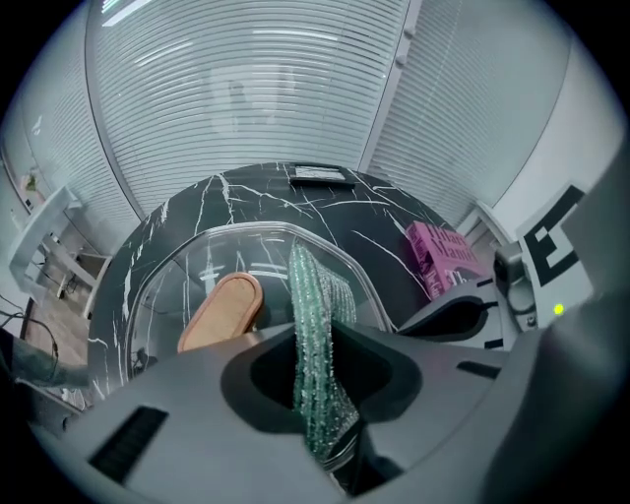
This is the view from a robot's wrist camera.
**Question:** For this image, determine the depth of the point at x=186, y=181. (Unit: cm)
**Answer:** 45.1

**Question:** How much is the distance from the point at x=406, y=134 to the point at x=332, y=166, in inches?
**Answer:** 12.3

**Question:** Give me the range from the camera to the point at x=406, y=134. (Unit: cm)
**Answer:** 38.2

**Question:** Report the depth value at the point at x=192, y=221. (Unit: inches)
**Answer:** 8.0

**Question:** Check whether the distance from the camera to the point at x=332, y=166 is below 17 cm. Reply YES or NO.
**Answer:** NO

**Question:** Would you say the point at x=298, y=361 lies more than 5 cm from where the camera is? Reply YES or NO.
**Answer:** YES

